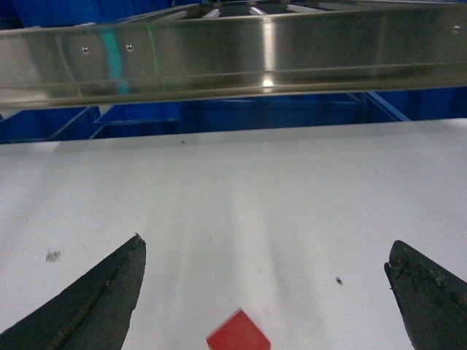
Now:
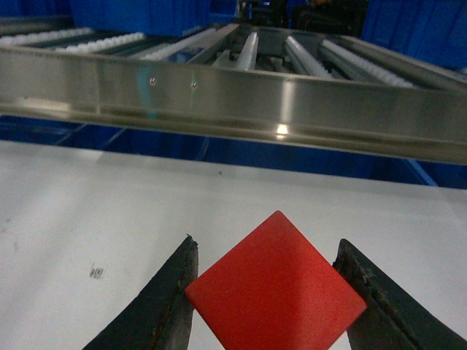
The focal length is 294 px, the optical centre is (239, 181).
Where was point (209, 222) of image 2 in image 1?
[171, 189]
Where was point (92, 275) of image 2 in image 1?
[48, 259]
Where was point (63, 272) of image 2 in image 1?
[17, 260]
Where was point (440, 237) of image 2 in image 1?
[416, 167]
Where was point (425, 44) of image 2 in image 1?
out of view
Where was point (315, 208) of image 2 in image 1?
[283, 160]
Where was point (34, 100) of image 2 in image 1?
out of view
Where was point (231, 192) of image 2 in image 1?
[194, 158]
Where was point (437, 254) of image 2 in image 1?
[414, 183]
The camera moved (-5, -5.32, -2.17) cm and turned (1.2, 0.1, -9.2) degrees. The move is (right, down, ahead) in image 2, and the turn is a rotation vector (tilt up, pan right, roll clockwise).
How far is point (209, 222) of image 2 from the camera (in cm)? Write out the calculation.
Match in image 1: (171, 189)
Lens distortion: small
Without the rotation = (171, 189) rotated by (-1.2, -0.1, 9.2) degrees = (170, 184)
Parallax in x = 170 - 209 = -39 px
Pixels from centre = 170 - 239 = -69 px
Depth = (focal length × move right - pixels from centre × move ahead) / parallax = (294 × (-5) - (-69) × (-2.17)) / (-39) = (-1470 - 149.73) / (-39) = -1619.73 / (-39) = 41.5 cm
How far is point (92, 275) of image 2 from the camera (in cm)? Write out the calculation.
Match in image 1: (48, 259)
Lens distortion: small
Without the rotation = (48, 259) rotated by (-1.2, -0.1, 9.2) degrees = (36, 234)
Parallax in x = 36 - 92 = -56 px
Pixels from centre = 36 - 239 = -203 px
Depth = (focal length × move right - pixels from centre × move ahead) / parallax = (294 × (-5) - (-203) × (-2.17)) / (-56) = (-1470 - 440.51) / (-56) = -1910.51 / (-56) = 34.1 cm
